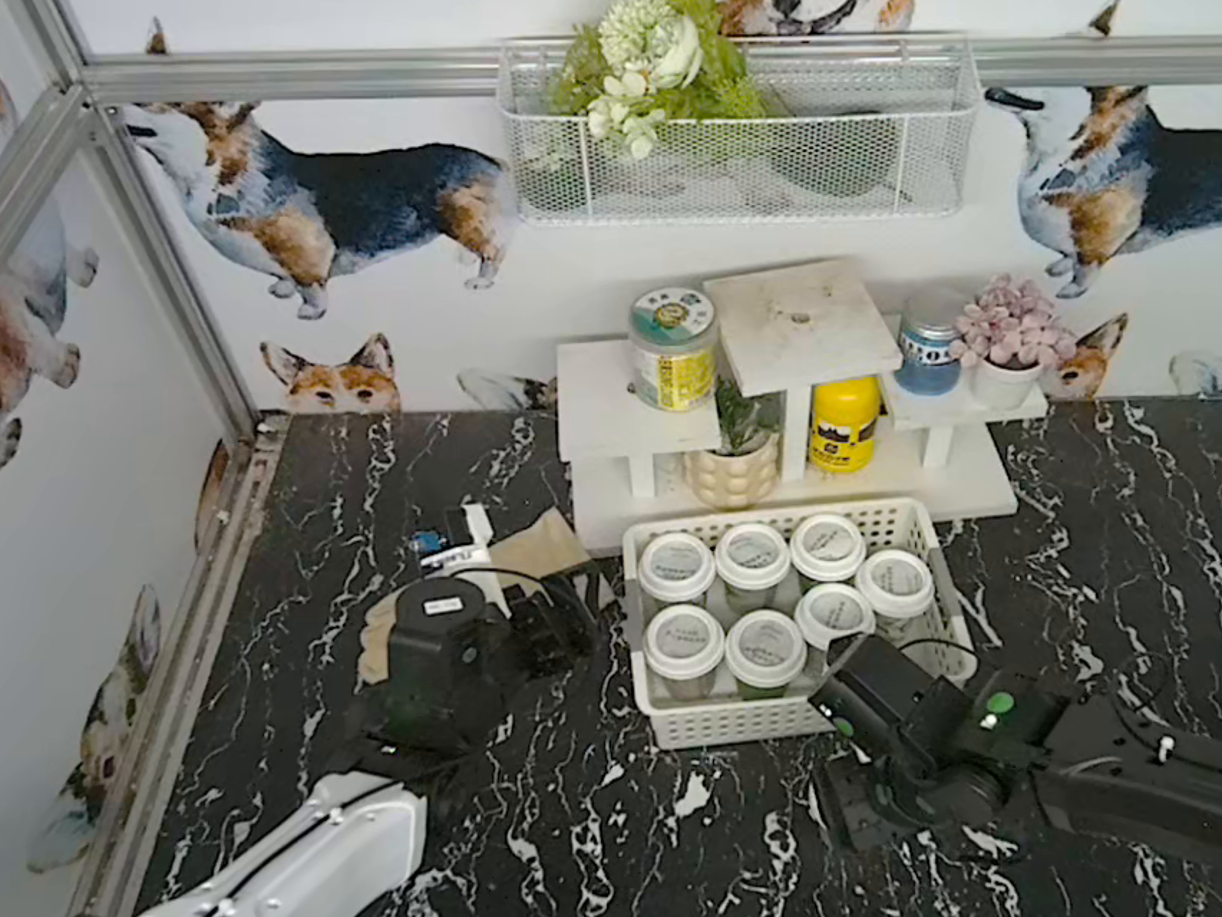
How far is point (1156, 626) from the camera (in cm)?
105.1
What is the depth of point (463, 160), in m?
1.03
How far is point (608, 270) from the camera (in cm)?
110.9
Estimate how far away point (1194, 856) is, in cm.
53.7
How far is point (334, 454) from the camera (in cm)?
121.3
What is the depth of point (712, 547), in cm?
102.3
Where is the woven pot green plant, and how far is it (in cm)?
(740, 468), 107.8 cm
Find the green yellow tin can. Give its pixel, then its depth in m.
(674, 329), 0.967 m
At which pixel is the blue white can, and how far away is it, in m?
(927, 363), 1.001 m
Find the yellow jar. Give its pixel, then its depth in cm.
(845, 411), 109.0 cm
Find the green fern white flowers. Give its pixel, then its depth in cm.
(667, 56), 78.5 cm
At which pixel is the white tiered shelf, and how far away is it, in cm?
(811, 414), 108.9 cm
